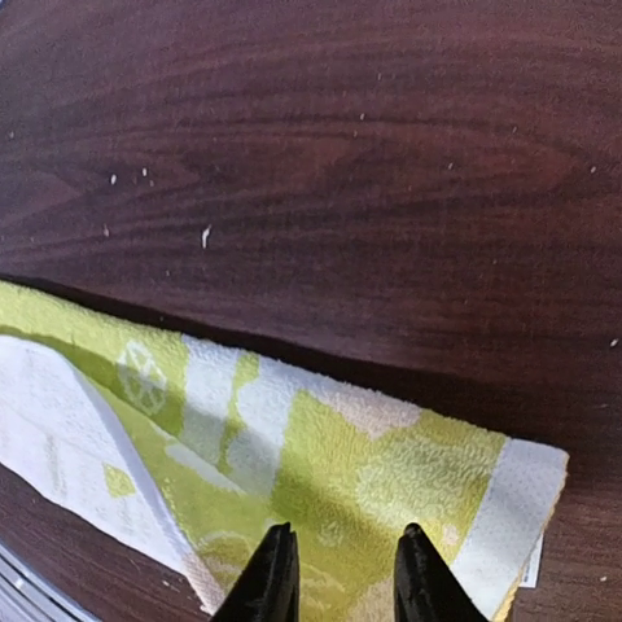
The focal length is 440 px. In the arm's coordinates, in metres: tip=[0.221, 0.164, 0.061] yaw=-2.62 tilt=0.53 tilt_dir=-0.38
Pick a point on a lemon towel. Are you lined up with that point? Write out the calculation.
Lemon towel: at (183, 443)
Spot straight below the gripper: (387, 484)
Error right in the image ~ -0.089 m
Error up in the image ~ 0.000 m
Image right, in the arm's axes = (cos(yaw), sin(yaw)) = (cos(-2.62), sin(-2.62)) = (-0.867, -0.498)
Image up, in the arm's axes = (-sin(yaw), cos(yaw)) = (0.498, -0.867)
Move = error right * image right + error up * image up = -0.089 * (-0.867, -0.498) + 0.000 * (0.498, -0.867) = (0.077, 0.044) m
Target = tip + move = (0.221, 0.164) + (0.077, 0.044) = (0.298, 0.208) m
Length of the move = sqrt(0.077**2 + 0.044**2) = 0.089 m
Lined up (within 0.02 m)? 0.089 >= 0.02, so no
